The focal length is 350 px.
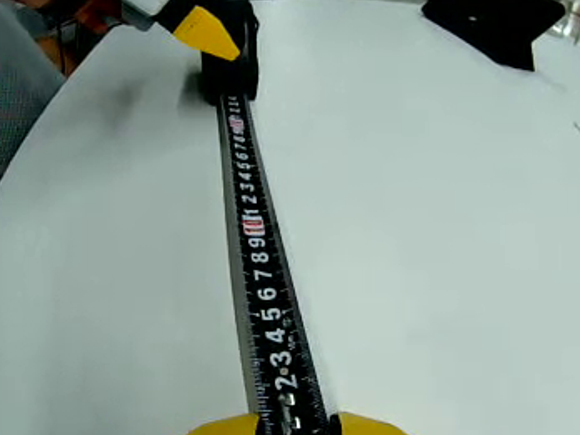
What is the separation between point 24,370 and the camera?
4.97 inches

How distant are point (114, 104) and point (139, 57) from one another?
0.397 ft

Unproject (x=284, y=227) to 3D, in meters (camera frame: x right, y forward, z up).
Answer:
(-0.003, 0.189, -0.005)

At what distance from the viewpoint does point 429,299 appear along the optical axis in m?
0.160

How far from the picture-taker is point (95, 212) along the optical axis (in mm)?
196

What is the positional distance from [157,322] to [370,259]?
109mm

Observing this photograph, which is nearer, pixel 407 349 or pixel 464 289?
pixel 407 349

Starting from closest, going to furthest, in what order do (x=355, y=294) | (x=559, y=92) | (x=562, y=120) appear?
1. (x=355, y=294)
2. (x=562, y=120)
3. (x=559, y=92)

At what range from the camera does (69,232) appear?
18.5 cm

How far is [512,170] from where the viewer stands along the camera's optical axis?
232mm

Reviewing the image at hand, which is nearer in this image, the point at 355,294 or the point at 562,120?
the point at 355,294

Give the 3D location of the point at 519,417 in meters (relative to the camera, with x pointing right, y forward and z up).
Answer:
(0.104, 0.116, -0.090)

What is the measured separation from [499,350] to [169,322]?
0.158 meters

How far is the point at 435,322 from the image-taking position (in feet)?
0.497

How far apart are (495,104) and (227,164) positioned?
278 mm

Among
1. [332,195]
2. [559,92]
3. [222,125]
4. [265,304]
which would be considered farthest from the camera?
[559,92]

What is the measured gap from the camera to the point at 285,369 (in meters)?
0.116

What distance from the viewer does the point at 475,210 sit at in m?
0.202

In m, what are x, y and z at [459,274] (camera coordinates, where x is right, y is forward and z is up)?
(0.090, 0.170, -0.029)

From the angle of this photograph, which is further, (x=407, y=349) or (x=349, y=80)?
(x=349, y=80)

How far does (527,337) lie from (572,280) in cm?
6.2

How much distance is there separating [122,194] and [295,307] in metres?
0.138

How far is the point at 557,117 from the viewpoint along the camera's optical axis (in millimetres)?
310
